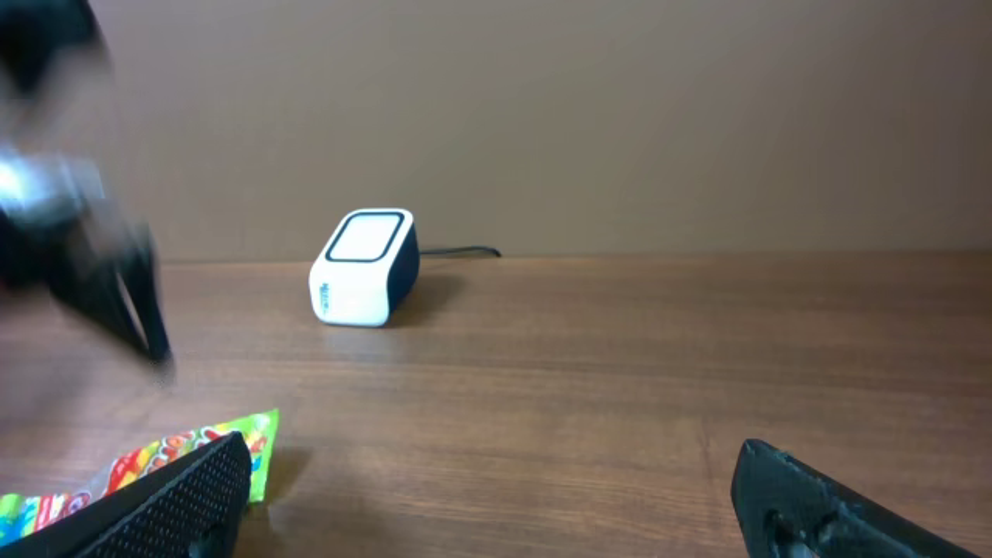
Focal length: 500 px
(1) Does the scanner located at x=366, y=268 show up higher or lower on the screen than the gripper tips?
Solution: higher
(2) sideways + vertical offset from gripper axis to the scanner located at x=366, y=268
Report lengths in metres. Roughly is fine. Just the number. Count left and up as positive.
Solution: [+0.13, -0.13]
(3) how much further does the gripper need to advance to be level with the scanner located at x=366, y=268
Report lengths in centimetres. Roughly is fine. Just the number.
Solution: 39
